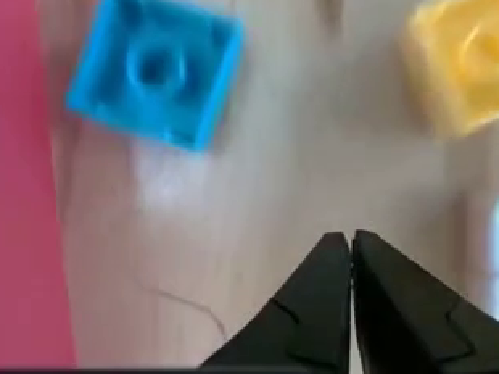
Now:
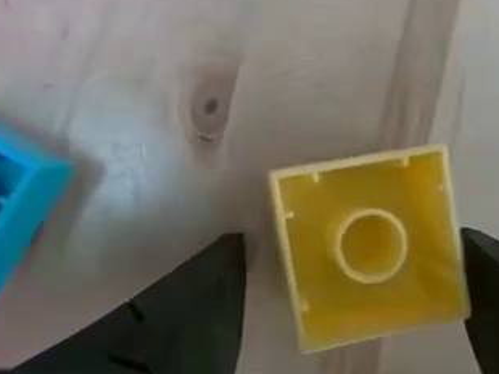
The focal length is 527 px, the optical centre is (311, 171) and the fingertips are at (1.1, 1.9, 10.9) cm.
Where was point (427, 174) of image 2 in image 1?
out of view
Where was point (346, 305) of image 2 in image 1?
[476, 101]
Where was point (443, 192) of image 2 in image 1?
out of view
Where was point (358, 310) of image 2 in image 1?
[486, 102]
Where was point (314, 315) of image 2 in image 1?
[465, 102]
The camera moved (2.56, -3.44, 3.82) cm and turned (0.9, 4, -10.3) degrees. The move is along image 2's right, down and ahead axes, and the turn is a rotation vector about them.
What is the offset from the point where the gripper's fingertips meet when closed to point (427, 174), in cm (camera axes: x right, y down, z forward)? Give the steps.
Same point in image 1: out of view, so can't triangulate
Depth by eye: about 9.2 cm
Right of the camera = (x - centre x) * depth / focal length = (427 - 311) * 9.2 / 527 = 2.0 cm
Down from the camera = (y - centre y) * depth / focal length = (174 - 171) * 9.2 / 527 = 0.1 cm
From the fingertips = (right, down, depth) - fingertips = (2.0, 0.1, 9.2) - (1.1, 1.9, 10.9) = (0.9, -1.8, -1.7) cm
Would closing now pinch that exact spot? no
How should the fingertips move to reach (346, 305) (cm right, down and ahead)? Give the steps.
Same point in image 1: (476, 101)
Lens distortion: small
With the camera's turn undone = (476, 101) rotated by (-0.9, -4, 10.3) degrees = (445, 137)
Disparity in y = 137 - 305 = -168 px
Pixels from centre = 137 - 171 = -34 px
Depth = (focal length * move down - pixels from centre * move ahead) / disparity = (527 * (-3.44) - (-34) * 3.82) / (-168) = (-1812.88 - (-129.88)) / (-168) = -1683 / (-168) = 10.0 cm
Right of the camera = (x - centre x) * depth / focal length = (346 - 311) * 10.0 / 527 = 0.7 cm
Down from the camera = (y - centre y) * depth / focal length = (305 - 171) * 10.0 / 527 = 2.5 cm
From the fingertips = (right, down, depth) - fingertips = (0.7, 2.5, 10.0) - (1.1, 1.9, 10.9) = (-0.4, 0.6, -0.9) cm
Would closing now pinch that exact spot? yes
